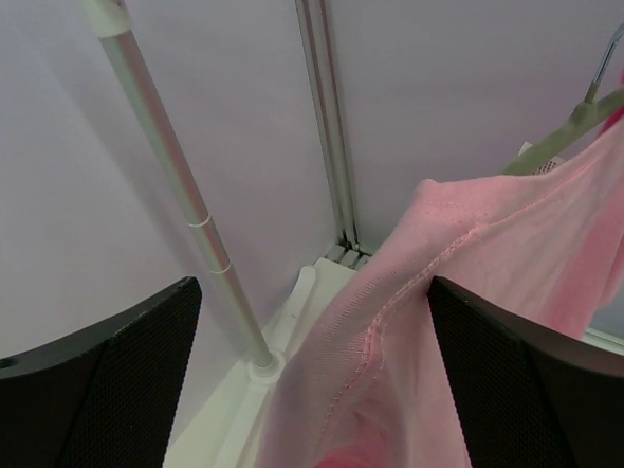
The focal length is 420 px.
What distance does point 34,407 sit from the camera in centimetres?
6.5

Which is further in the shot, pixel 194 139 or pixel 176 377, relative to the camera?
pixel 194 139

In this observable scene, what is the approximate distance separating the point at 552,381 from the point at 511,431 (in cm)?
2.2

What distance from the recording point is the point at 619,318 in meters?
0.558

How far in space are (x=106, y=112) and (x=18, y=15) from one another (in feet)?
0.279

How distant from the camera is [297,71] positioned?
532mm

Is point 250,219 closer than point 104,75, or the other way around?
point 104,75

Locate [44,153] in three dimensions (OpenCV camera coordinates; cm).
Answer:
(-20.3, -6.2, 31.3)

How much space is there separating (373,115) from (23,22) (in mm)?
403

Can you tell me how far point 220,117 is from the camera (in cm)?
45.0

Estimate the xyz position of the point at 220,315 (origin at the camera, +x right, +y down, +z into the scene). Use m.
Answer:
(-0.122, 0.108, 0.553)

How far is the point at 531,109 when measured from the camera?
444 mm

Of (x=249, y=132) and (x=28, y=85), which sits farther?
(x=249, y=132)

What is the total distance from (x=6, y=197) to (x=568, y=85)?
506mm

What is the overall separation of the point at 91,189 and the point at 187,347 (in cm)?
26.9

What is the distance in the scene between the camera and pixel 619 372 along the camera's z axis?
0.215ft

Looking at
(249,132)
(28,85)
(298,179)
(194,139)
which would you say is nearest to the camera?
(28,85)

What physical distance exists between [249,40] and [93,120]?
0.647 ft

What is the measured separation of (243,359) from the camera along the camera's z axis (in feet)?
2.036

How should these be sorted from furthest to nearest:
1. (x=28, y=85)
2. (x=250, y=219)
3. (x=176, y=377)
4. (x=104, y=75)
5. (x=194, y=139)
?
1. (x=250, y=219)
2. (x=194, y=139)
3. (x=104, y=75)
4. (x=28, y=85)
5. (x=176, y=377)

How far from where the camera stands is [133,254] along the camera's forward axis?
0.408 metres

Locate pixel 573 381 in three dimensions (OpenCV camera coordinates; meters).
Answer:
(0.043, 0.024, 0.067)

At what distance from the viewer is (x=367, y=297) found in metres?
0.120
